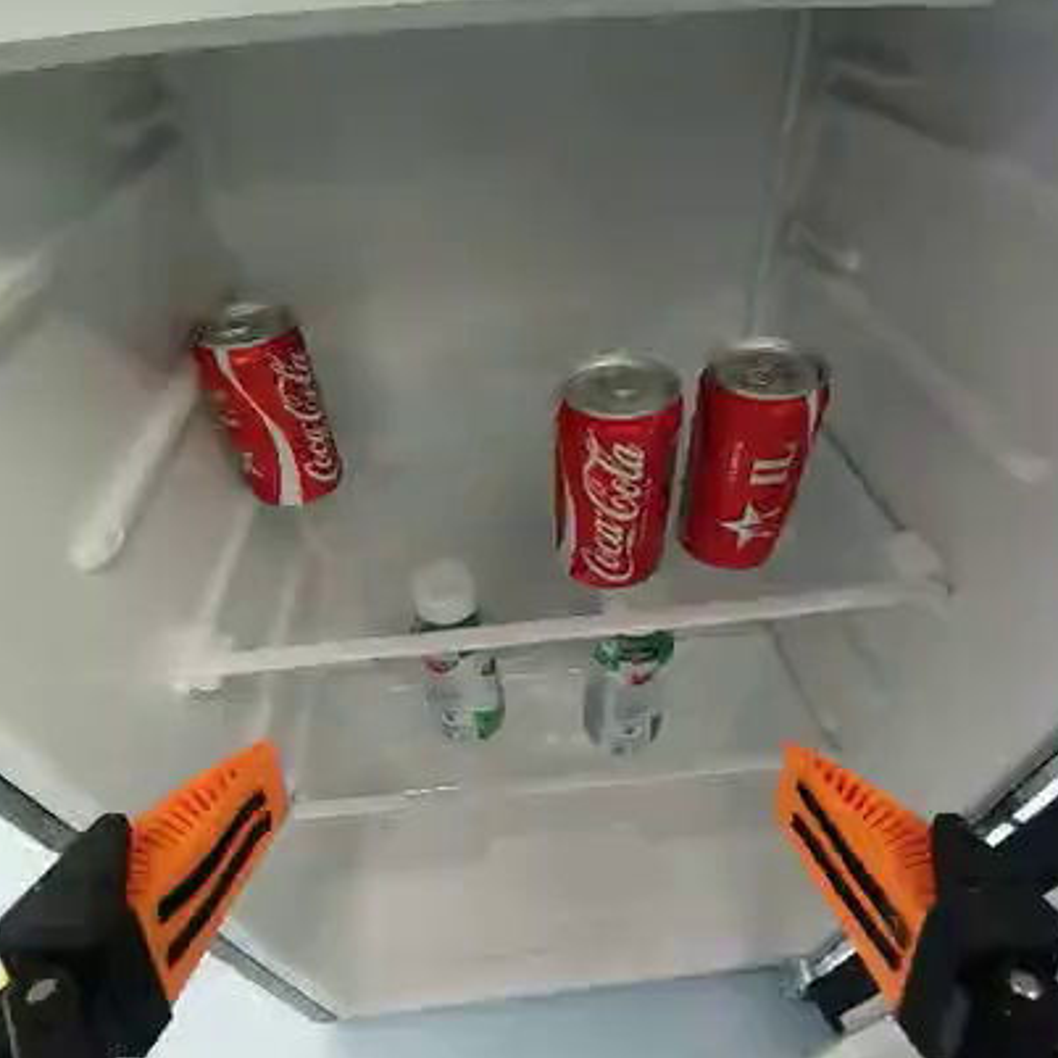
**Question:** From this photo, how wide is the red cylindrical metal can, in millimetres? Tell me briefly.
**Answer:** roughly 58 millimeters

**Question:** Looking at this picture, how long is the red cylindrical metal can, in millimetres? Answer in a sentence.
**Answer:** I'd say 111 millimeters.

**Question:** Tell me the distance between the camera and the red cylindrical metal can. [millimetres] Tell me briefly.
**Answer:** Looks like 281 millimeters.

